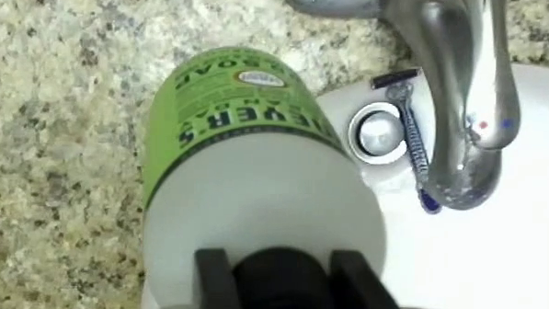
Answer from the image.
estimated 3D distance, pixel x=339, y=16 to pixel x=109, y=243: 21.3 cm
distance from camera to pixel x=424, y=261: 47.6 cm
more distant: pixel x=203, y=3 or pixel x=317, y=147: pixel x=203, y=3
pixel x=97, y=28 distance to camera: 44.3 cm
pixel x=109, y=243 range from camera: 45.5 cm
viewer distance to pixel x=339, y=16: 44.8 cm
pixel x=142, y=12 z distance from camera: 44.5 cm
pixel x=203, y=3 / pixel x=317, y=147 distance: 28.2 cm
